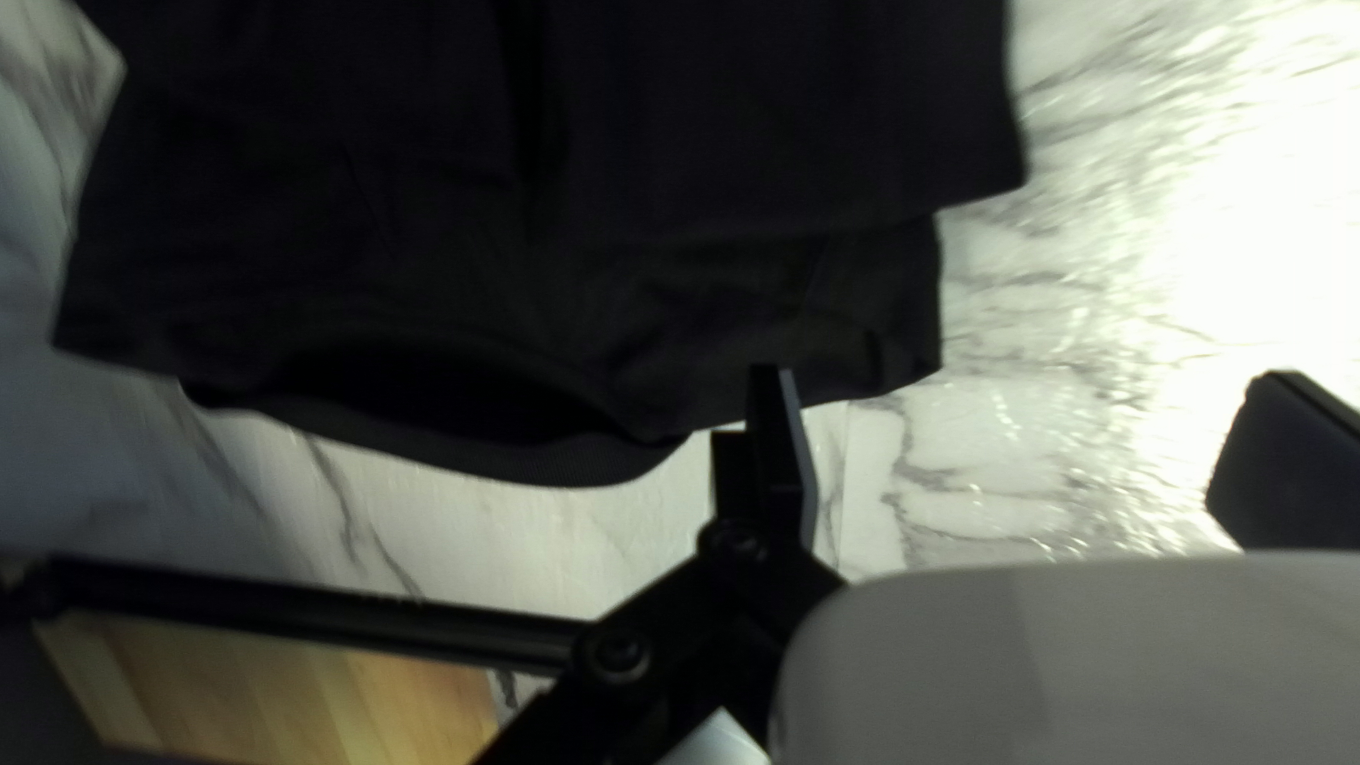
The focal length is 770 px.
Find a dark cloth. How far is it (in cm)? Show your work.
Pixel: (469, 222)
Edge pixels: (75, 242), (936, 242)
Size in the image = 936 − 75 = 861 px
True size ≈ 24.3 cm
Distance from the camera = focal length × true size ÷ size in the image = 770 × 24.3 ÷ 861 = 21.7 cm
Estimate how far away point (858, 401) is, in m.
0.250
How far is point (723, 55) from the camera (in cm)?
18.7
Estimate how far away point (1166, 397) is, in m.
0.228
